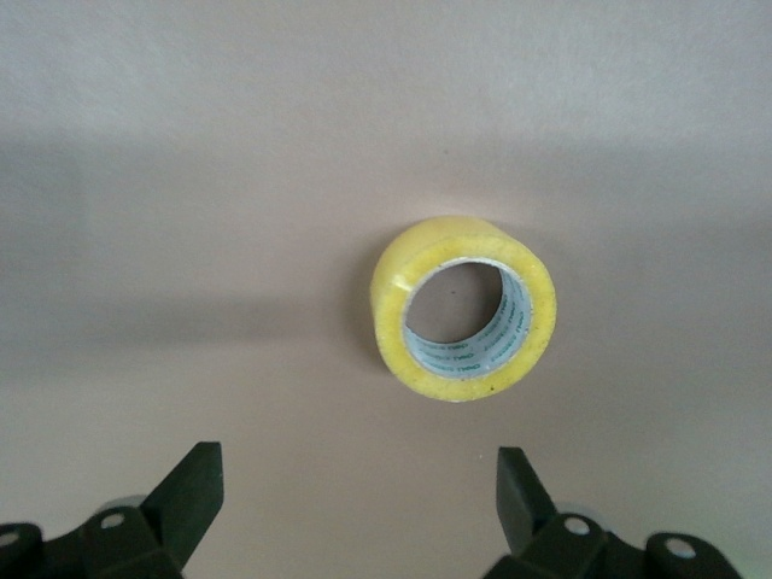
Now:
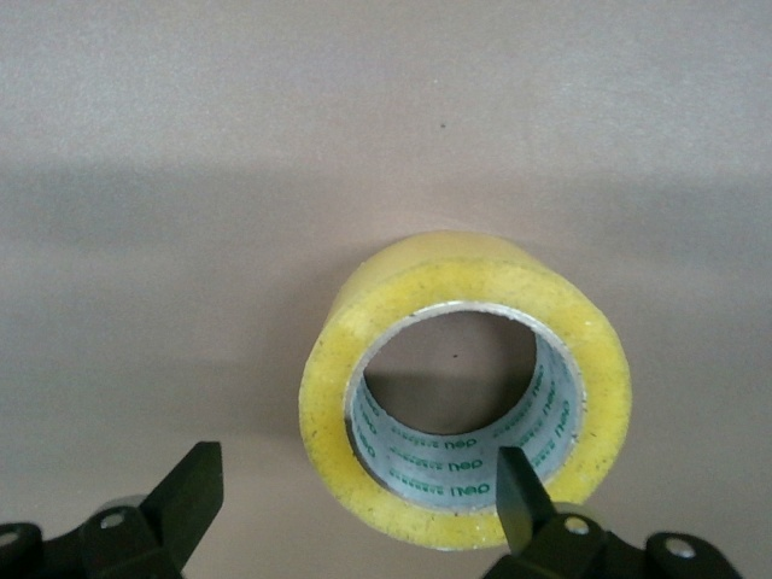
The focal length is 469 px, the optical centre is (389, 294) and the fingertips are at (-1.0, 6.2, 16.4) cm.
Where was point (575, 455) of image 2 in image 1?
[527, 340]
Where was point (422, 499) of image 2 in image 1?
[443, 373]
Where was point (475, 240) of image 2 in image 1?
[469, 222]
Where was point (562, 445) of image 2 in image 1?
[520, 336]
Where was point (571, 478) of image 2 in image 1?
[525, 353]
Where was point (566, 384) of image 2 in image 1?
[521, 302]
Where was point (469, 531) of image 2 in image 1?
[470, 389]
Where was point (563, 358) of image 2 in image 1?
[520, 286]
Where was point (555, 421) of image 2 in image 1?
[516, 324]
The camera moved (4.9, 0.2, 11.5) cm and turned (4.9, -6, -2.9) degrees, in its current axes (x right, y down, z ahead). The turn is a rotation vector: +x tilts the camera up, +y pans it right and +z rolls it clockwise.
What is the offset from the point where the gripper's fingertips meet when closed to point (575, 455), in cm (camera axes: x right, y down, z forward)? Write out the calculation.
In image 1: (527, 340)
Lens distortion: small
With the camera's turn undone = (527, 340) rotated by (-4.9, 6, 2.9) degrees = (581, 392)
Parallax in y = 392 - 455 = -63 px
Pixels from centre = 392 - 294 = 98 px
Depth = (focal length * move down - pixels from centre * move ahead) / parallax = (469 * 0.2 - 98 * 11.5) / (-63) = (93.8 - 1127) / (-63) = -1033.2 / (-63) = 16.4 cm
Right of the camera = (x - centre x) * depth / focal length = (575 - 389) * 16.4 / 469 = 6.5 cm
Down from the camera = (y - centre y) * depth / focal length = (455 - 294) * 16.4 / 469 = 5.6 cm
Offset = (right, down, depth) - fingertips = (6.5, 5.6, 16.4) - (-1.0, 6.2, 16.4) = (7.5, -0.6, 0.0) cm
Would the fingertips close on that exact spot? no
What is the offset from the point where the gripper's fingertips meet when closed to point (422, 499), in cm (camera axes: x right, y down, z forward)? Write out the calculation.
In image 1: (443, 373)
Lens distortion: small
With the camera's turn undone = (443, 373) rotated by (-4.9, 6, 2.9) degrees = (490, 421)
Parallax in y = 421 - 499 = -78 px
Pixels from centre = 421 - 294 = 127 px
Depth = (focal length * move down - pixels from centre * move ahead) / parallax = (469 * 0.2 - 127 * 11.5) / (-78) = (93.8 - 1460.5) / (-78) = -1366.7 / (-78) = 17.5 cm
Right of the camera = (x - centre x) * depth / focal length = (422 - 389) * 17.5 / 469 = 1.2 cm
Down from the camera = (y - centre y) * depth / focal length = (499 - 294) * 17.5 / 469 = 7.6 cm
Offset = (right, down, depth) - fingertips = (1.2, 7.6, 17.5) - (-1.0, 6.2, 16.4) = (2.2, 1.4, 1.1) cm
Would the fingertips close on that exact spot? maybe
